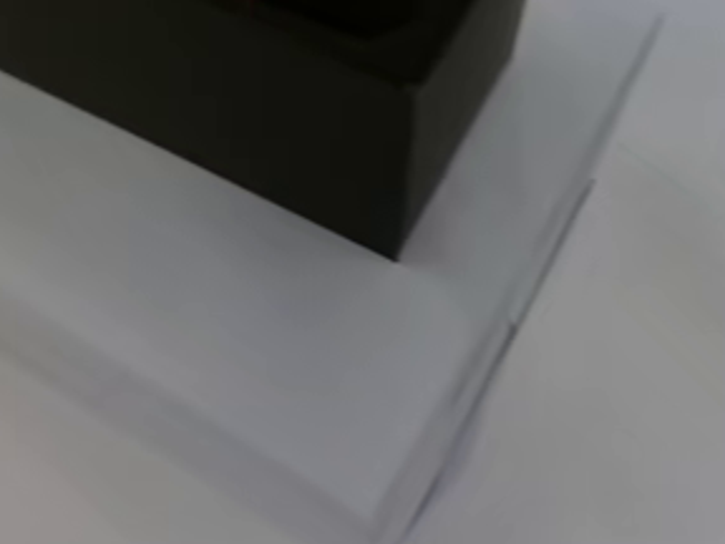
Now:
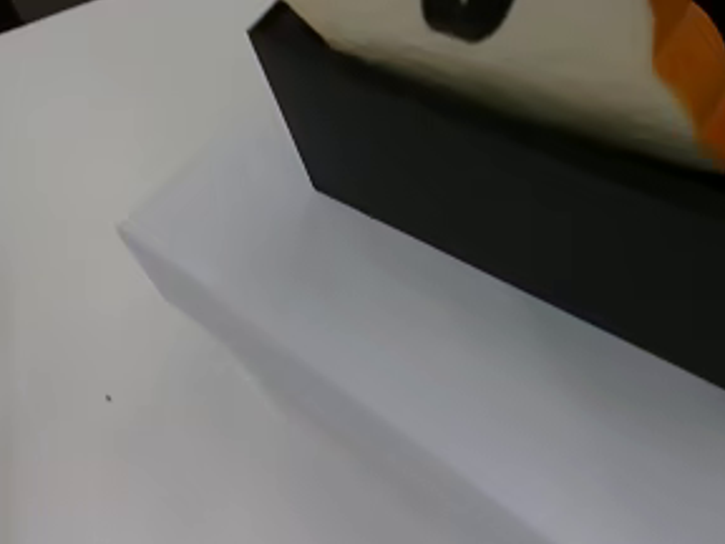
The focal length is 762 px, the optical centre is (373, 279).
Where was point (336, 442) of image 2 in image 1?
out of view
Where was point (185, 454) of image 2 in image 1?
out of view
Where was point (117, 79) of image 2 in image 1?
out of view
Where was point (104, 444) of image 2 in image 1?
out of view
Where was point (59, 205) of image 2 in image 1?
out of view
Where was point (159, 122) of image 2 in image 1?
out of view
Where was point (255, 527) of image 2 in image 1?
out of view
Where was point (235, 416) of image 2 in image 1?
out of view
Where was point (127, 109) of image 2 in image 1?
out of view
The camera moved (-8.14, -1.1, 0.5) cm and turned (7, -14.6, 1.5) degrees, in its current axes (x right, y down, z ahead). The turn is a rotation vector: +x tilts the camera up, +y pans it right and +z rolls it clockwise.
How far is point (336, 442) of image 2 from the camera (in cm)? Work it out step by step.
Match in image 1: out of view, so can't triangulate
Depth by eye ~ 35.2 cm
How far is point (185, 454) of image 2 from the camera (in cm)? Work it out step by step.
Match in image 1: out of view, so can't triangulate
Depth by eye ~ 36.3 cm
